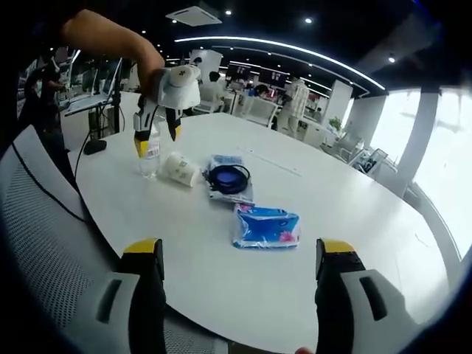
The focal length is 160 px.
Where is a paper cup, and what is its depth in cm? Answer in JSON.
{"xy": [182, 171], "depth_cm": 33.7}
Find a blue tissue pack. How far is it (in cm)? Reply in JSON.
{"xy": [262, 228], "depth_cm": 27.4}
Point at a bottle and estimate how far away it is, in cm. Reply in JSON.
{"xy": [150, 162], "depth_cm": 32.7}
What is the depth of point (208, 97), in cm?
280.8
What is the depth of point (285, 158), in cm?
69.4
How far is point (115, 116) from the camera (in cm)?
66.6
